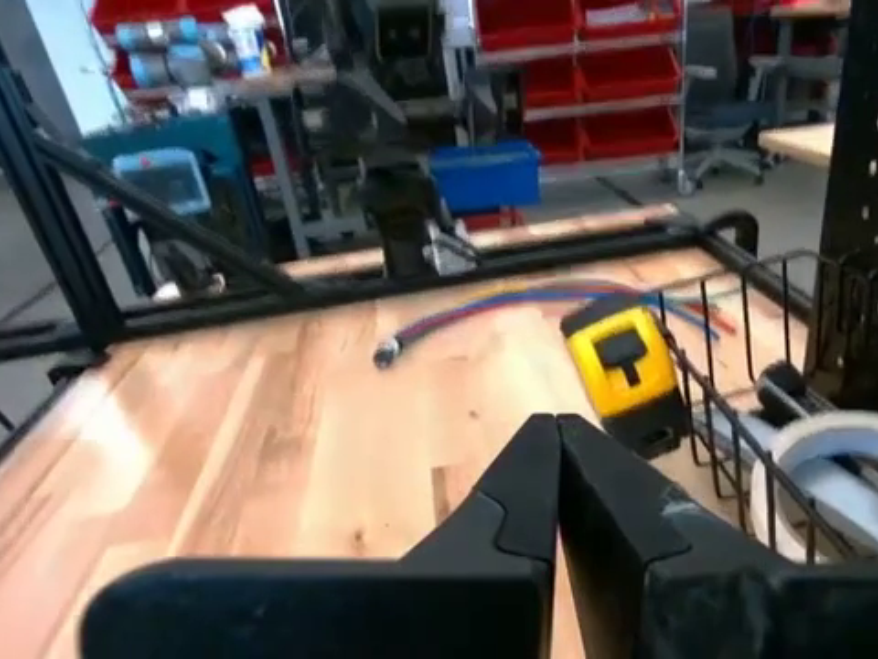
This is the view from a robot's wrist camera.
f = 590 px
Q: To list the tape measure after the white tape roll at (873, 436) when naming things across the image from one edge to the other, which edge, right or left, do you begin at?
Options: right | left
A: right
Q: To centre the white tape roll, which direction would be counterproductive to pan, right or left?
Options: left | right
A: left
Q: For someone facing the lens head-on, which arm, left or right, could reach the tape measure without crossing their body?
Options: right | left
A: left
